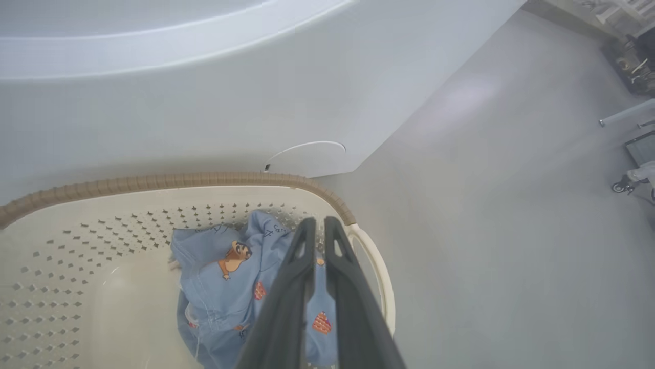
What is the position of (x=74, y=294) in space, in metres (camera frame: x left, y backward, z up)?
(0.264, -0.250, -0.100)

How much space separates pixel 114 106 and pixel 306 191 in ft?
0.511

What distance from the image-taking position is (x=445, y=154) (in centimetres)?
56.8

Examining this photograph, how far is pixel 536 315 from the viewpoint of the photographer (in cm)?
48.1

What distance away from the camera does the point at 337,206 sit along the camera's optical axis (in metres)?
0.241

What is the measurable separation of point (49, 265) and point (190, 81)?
8.67 inches

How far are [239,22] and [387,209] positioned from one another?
0.373 meters

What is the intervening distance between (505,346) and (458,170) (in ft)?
1.145

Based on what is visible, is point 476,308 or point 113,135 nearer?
point 113,135

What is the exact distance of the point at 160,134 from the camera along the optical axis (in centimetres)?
18.5

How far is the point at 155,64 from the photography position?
13.6cm

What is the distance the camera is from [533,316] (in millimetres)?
478

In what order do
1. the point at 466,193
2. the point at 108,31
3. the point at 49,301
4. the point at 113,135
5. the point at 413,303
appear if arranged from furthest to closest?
the point at 466,193 → the point at 413,303 → the point at 49,301 → the point at 113,135 → the point at 108,31

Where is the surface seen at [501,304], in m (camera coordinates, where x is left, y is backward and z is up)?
(-0.328, -0.462, -0.199)

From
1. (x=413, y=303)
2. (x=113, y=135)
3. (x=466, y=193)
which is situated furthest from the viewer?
(x=466, y=193)

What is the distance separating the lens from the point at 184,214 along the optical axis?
247mm

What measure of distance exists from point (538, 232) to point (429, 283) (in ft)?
1.203

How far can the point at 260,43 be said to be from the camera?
0.142 metres

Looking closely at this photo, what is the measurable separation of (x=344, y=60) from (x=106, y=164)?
0.671ft

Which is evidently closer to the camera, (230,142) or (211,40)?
(211,40)

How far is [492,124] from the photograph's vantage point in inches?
27.03

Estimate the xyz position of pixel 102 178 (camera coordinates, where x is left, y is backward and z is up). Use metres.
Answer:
(0.196, -0.212, 0.018)

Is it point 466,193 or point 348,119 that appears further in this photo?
point 466,193
